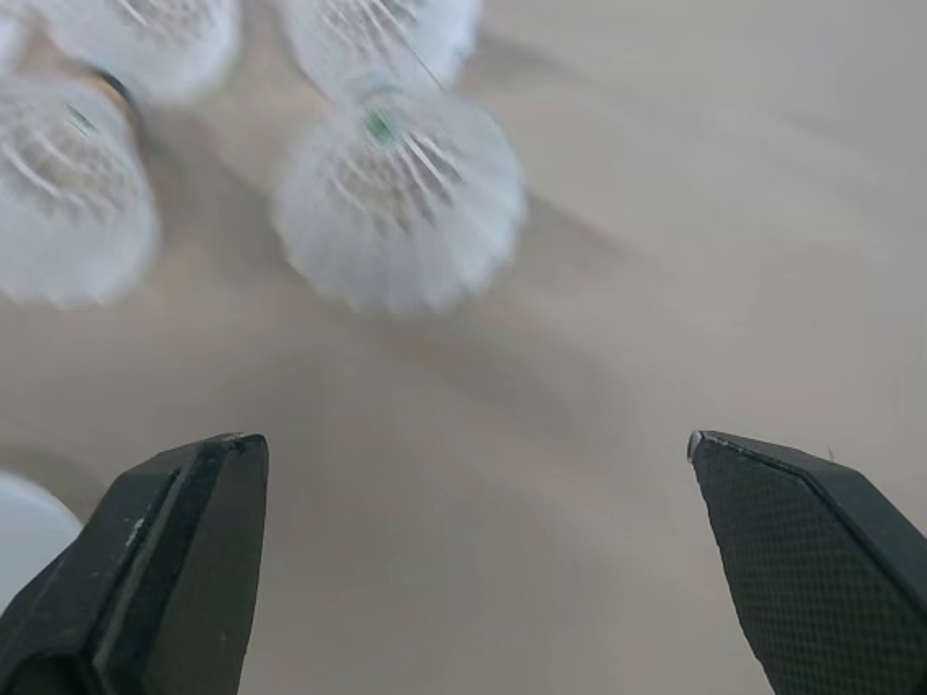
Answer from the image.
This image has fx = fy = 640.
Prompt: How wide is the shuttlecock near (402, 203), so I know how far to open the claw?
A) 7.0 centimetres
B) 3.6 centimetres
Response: A

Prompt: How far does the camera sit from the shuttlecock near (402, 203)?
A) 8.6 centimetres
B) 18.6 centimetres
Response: B

